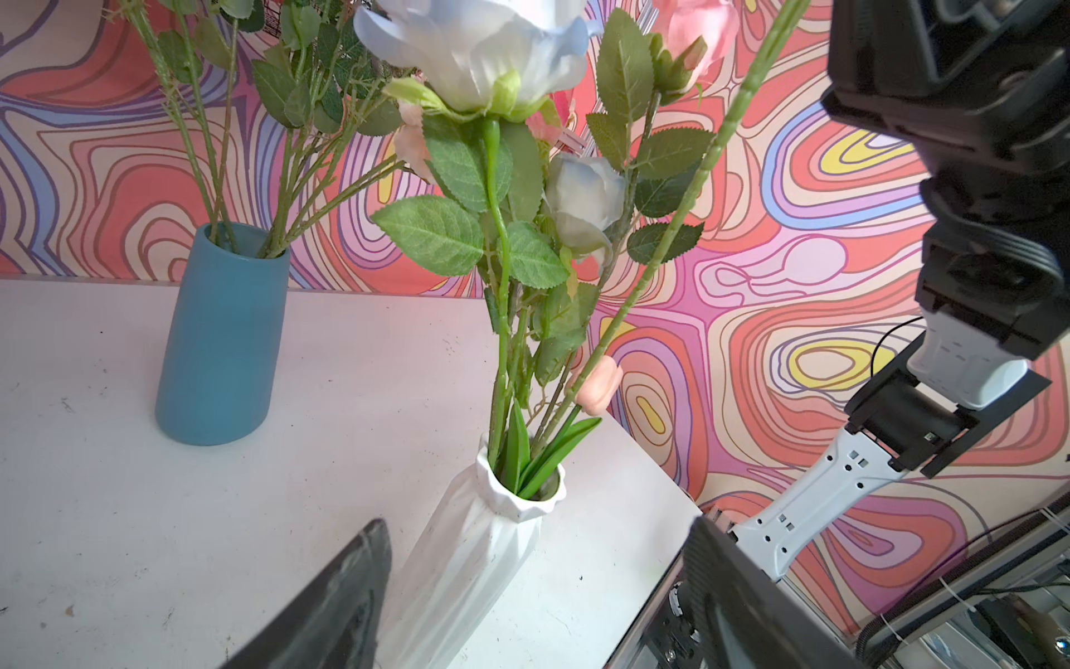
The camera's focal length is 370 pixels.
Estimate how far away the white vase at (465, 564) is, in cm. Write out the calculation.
Real size ≈ 7.3 cm
Endpoints: (421, 535), (504, 589)
Size in the image = √((504 - 421)² + (589 - 535)²) = 99 px
Depth = focal length · real size / size in the image = 370 · 7.3 / 99 = 27.3 cm
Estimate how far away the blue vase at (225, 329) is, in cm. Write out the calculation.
Real size ≈ 22.2 cm
Endpoints: (205, 445), (244, 224)
Size in the image = √((244 - 205)² + (445 - 224)²) = 224 px
Depth = focal length · real size / size in the image = 370 · 22.2 / 224 = 36.7 cm
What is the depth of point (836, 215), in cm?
65.1
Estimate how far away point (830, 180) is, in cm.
65.5
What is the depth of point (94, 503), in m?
0.324
